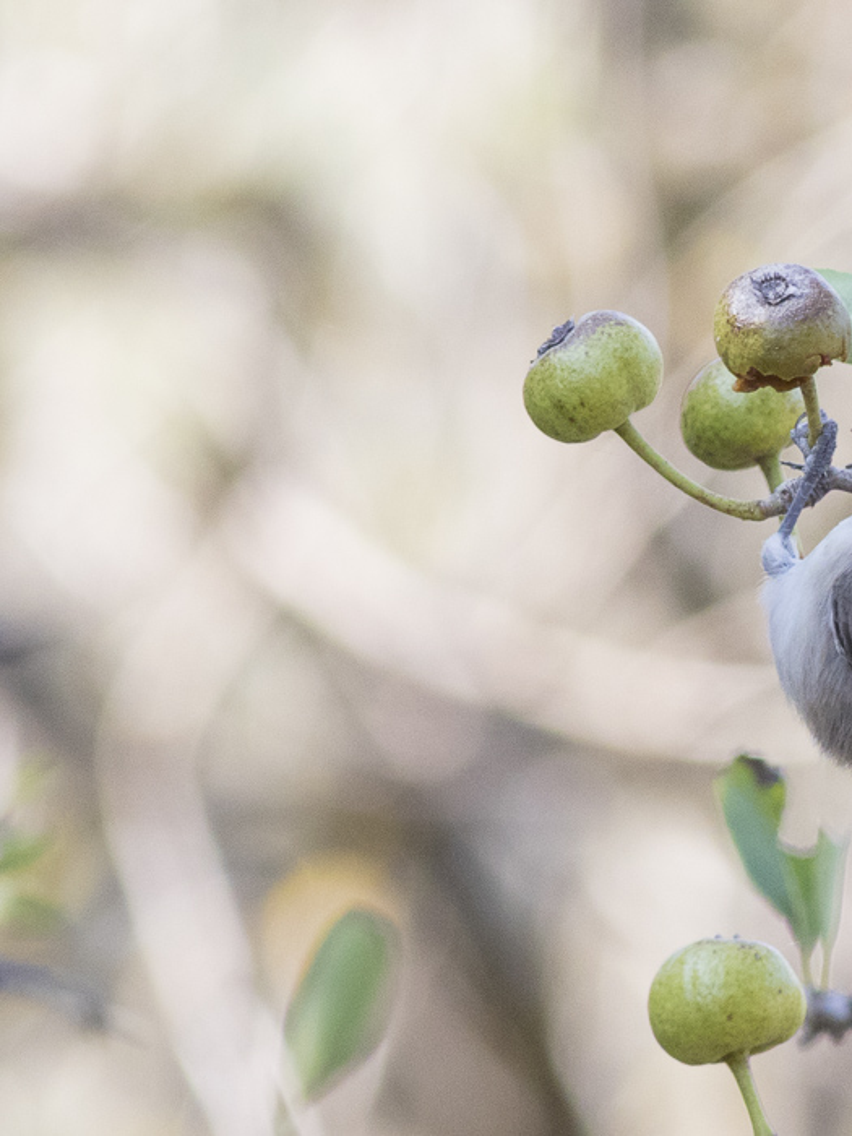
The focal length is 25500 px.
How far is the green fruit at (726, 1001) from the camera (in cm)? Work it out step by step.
Endpoints: (648, 1002), (805, 1002)
True span ≈ 2.9 cm
Apparent span = 805 - 648 = 157 px
Distance from the camera = focal length · true span / apparent span = 25500 · 2.9 / 157 = 471.0 cm
